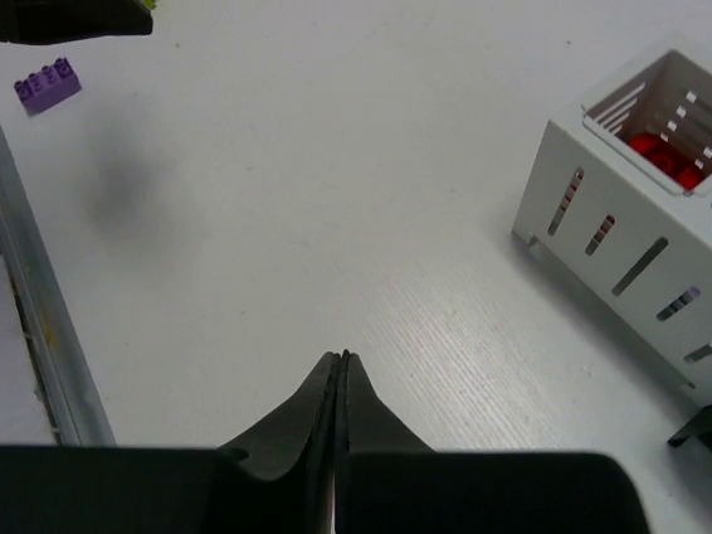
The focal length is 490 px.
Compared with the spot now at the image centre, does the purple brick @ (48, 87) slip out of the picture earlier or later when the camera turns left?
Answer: later
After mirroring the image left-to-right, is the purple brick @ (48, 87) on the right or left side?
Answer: right
